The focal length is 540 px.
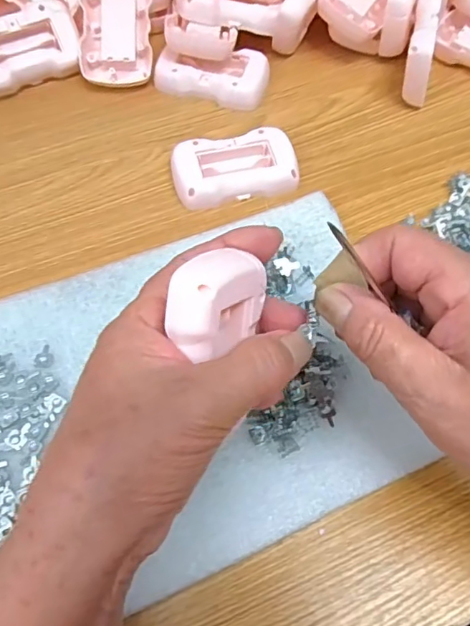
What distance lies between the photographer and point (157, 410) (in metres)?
0.189

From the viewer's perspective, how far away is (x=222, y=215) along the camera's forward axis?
1.226ft

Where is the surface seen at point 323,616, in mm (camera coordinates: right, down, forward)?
(43, 148, 264)

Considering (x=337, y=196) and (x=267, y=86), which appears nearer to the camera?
(x=337, y=196)

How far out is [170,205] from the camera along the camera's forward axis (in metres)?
0.377

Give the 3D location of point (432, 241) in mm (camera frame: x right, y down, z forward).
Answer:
(78, -28, 210)

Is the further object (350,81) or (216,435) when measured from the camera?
(350,81)

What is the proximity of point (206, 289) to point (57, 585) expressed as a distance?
0.112 m

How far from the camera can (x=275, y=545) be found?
0.275 metres

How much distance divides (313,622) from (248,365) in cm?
14.9

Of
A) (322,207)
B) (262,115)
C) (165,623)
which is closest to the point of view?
(165,623)

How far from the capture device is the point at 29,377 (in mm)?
307

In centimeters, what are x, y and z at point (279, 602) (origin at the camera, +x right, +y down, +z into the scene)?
(2.2, 14.2, 26.6)

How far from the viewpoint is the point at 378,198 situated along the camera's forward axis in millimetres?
382

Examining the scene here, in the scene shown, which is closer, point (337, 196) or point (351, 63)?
point (337, 196)

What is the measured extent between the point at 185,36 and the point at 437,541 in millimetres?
378

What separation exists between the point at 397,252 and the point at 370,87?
0.901ft

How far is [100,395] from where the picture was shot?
196 millimetres

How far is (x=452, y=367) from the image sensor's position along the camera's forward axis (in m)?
0.199

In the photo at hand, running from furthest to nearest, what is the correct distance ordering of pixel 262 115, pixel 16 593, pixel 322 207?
pixel 262 115 → pixel 322 207 → pixel 16 593

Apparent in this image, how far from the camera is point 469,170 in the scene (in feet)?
1.294

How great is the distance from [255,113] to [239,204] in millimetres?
90
